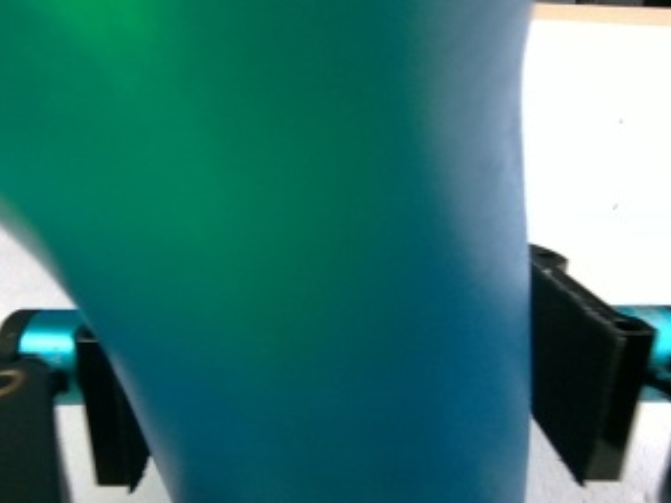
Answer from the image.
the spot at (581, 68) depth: 314 mm
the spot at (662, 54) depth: 310 mm
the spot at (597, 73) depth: 306 mm
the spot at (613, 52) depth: 323 mm
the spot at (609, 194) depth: 222 mm
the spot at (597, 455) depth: 77 mm
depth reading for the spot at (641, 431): 143 mm
